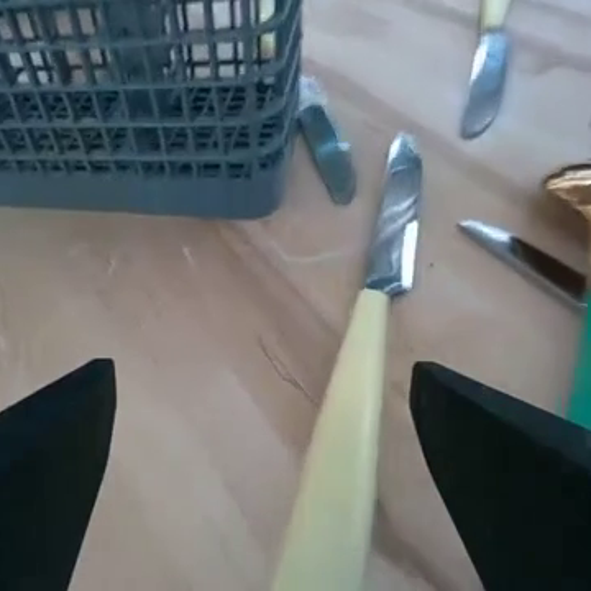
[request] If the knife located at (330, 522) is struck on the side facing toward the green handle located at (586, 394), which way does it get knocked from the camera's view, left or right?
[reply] left
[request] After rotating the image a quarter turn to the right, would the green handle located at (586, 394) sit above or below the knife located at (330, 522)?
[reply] below
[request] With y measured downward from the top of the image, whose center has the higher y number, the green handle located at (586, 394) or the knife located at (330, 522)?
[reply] the knife
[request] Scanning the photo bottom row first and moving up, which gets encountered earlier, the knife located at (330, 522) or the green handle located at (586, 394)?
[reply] the knife
